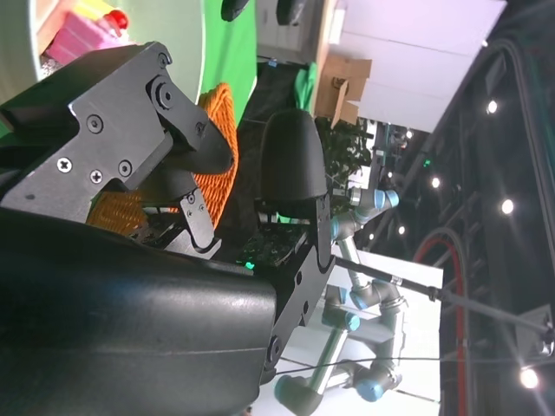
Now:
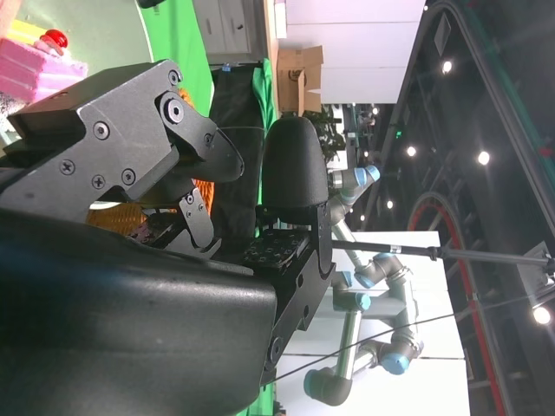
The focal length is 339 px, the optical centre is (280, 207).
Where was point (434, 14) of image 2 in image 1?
[492, 52]
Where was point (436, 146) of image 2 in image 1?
[462, 183]
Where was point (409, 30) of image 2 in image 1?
[463, 64]
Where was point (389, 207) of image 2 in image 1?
[400, 232]
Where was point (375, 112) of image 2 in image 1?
[408, 135]
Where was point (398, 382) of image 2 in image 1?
[368, 408]
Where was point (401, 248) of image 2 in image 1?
[402, 281]
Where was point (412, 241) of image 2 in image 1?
[415, 275]
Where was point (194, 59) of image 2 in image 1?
[244, 50]
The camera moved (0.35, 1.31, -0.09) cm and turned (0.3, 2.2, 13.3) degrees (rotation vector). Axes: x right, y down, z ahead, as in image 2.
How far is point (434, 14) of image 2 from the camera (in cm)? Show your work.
In image 1: (492, 52)
Lens distortion: small
With the camera's turn undone = (492, 52) rotated by (-0.3, -2.2, -13.3) degrees = (434, 15)
Shift in y = 15 − 14 = 1 px, too small to triangulate
Estimated depth ≈ 375.7 cm
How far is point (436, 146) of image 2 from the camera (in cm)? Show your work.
In image 1: (462, 183)
Lens distortion: small
With the camera's turn undone = (462, 183) rotated by (-0.3, -2.2, -13.3) degrees = (436, 146)
Shift in x = 436 − 436 = 0 px, too small to triangulate
Estimated depth ≈ 409.4 cm
